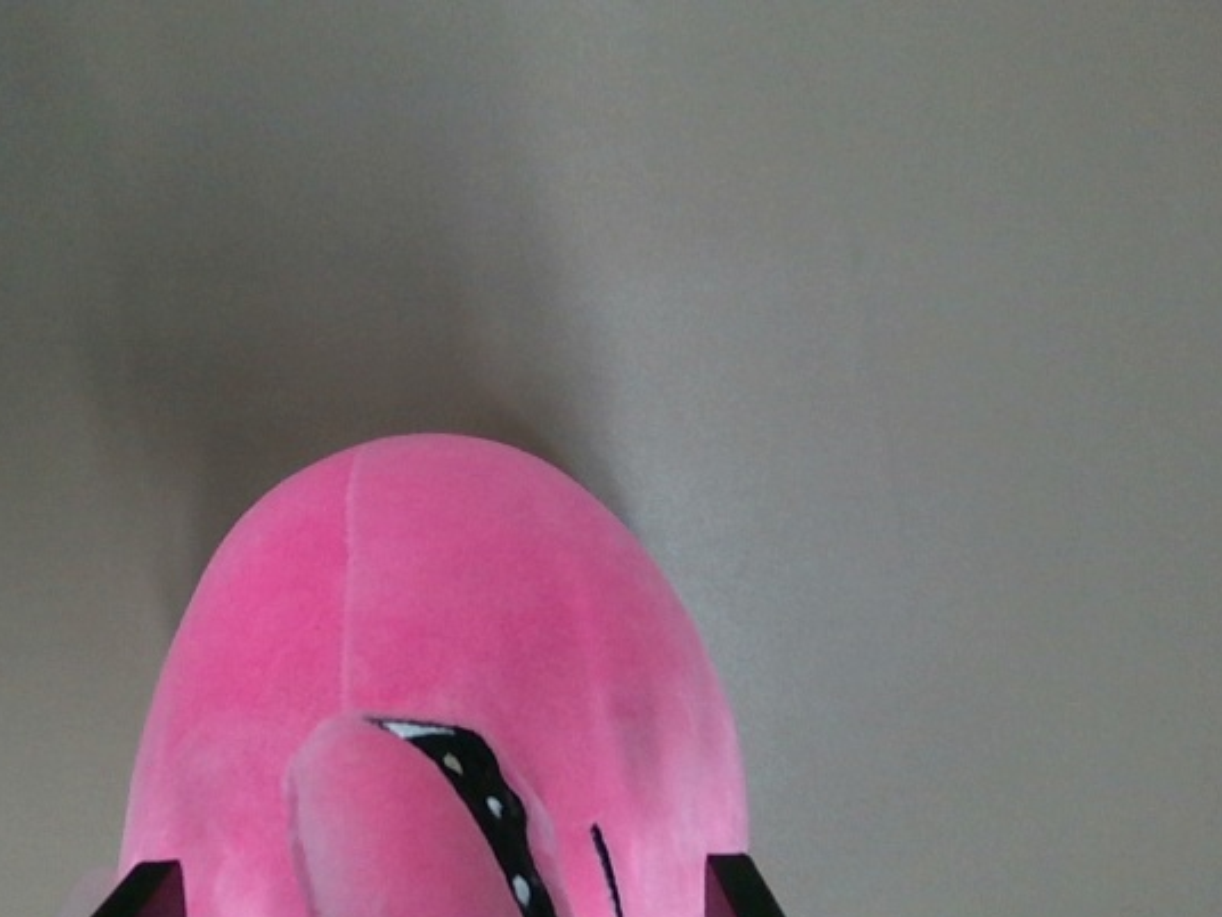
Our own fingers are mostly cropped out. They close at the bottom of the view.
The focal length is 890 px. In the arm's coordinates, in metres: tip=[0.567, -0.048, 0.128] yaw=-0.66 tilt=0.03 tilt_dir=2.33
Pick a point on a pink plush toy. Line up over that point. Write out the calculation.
Pink plush toy: pixel (441, 765)
Where the gripper would land: (447, 872)
Offset right in the image ~ 0.000 m
Offset up in the image ~ 0.021 m
Image right, in the arm's axes = (cos(yaw), sin(yaw)) = (cos(-0.66), sin(-0.66)) = (0.790, -0.613)
Image up, in the arm's axes = (-sin(yaw), cos(yaw)) = (0.613, 0.790)
Move = offset right * image right + offset up * image up = 0.000 * (0.790, -0.613) + 0.021 * (0.613, 0.790) = (0.013, 0.017) m
New position = tip + move = (0.567, -0.048) + (0.013, 0.017) = (0.580, -0.031) m
Length of the move = sqrt(0.013**2 + 0.017**2) = 0.021 m
Already lined up (within 0.02 m)? 0.021 >= 0.02, so no
